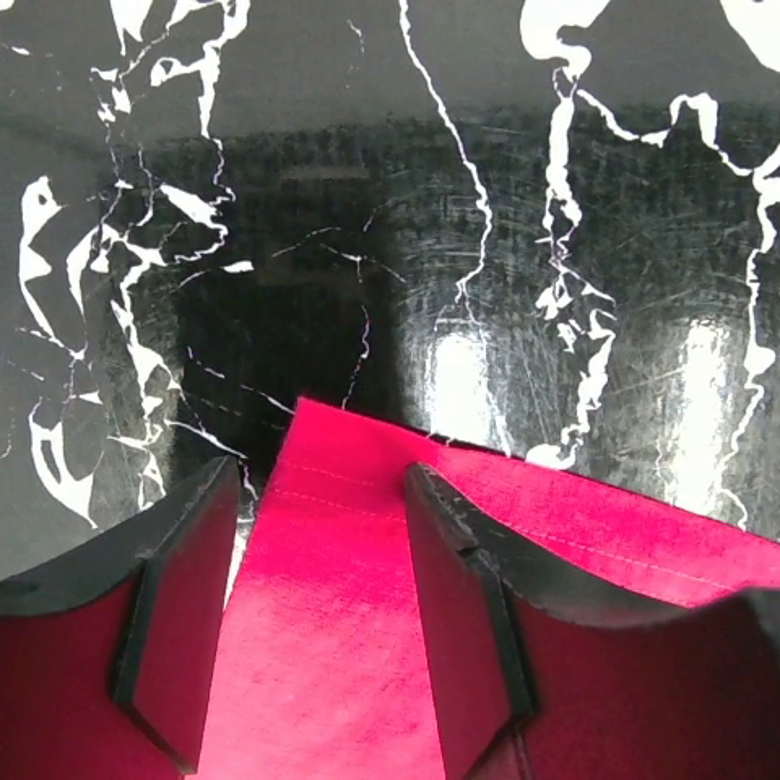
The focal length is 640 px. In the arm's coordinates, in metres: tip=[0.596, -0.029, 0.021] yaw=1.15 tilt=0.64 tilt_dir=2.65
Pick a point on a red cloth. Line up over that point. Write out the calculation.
Red cloth: at (320, 691)
Where the gripper would land: (320, 471)
Gap right in the picture ≈ 0.000 m
Gap up in the picture ≈ -0.064 m
Picture right, in the arm's axes = (cos(yaw), sin(yaw)) = (cos(1.15), sin(1.15)) = (0.408, 0.913)
Picture up, in the arm's axes = (-sin(yaw), cos(yaw)) = (-0.913, 0.408)
Move = gap right * picture right + gap up * picture up = 0.000 * (0.408, 0.913) + (-0.064) * (-0.913, 0.408) = (0.058, -0.026) m
Goal = tip + move = (0.596, -0.029) + (0.058, -0.026) = (0.654, -0.055) m
Length of the move = sqrt(0.058^2 + (-0.026)^2) = 0.064 m
Lined up already (within 0.02 m)? 0.064 >= 0.02, so no
